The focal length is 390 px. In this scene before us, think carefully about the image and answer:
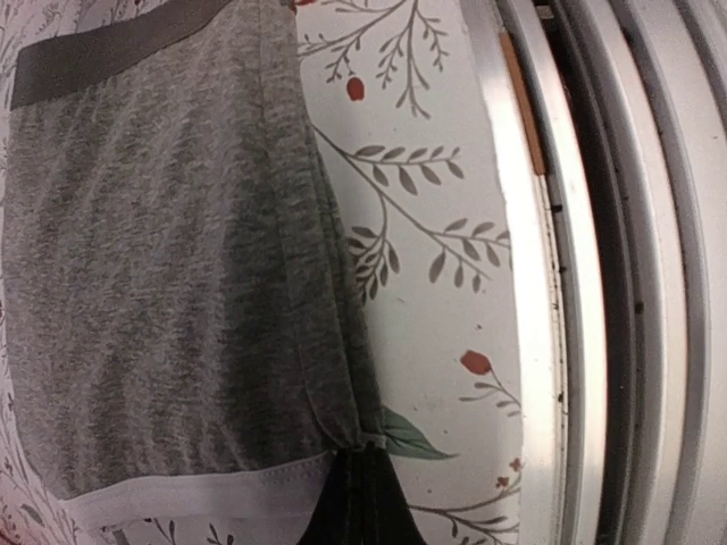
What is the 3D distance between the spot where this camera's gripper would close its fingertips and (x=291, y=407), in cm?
2.4

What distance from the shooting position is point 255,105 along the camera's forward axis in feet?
0.349

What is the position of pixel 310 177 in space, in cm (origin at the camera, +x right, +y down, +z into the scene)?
(-1.4, -2.5, 10.3)

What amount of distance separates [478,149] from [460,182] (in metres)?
0.011

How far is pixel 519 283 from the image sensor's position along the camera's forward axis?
0.334 ft

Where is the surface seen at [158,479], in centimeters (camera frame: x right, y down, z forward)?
(-7.0, 7.3, 10.7)

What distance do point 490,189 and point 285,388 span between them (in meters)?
0.077

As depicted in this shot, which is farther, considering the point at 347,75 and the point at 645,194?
the point at 347,75

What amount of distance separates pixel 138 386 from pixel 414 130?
11.9 centimetres

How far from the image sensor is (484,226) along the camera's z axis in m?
0.101

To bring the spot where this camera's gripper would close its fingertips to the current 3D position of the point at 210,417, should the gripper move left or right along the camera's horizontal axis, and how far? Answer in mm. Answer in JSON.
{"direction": "left", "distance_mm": 44}

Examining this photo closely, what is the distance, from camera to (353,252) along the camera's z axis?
109 millimetres

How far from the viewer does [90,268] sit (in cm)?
11.7

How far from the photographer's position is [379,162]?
108mm

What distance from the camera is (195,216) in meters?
0.108

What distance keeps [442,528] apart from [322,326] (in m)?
0.076

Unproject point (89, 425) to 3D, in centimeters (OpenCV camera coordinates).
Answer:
(-10.2, 5.9, 11.3)

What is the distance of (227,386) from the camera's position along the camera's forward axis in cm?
10.0

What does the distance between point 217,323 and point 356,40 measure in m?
0.097

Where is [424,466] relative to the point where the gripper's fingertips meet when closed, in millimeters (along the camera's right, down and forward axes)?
(18, 7, 9)

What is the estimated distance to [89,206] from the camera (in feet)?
0.390

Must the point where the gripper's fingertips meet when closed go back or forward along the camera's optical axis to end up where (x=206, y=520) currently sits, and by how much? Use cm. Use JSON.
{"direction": "forward", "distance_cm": 2.7}

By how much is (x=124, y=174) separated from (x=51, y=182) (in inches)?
1.86
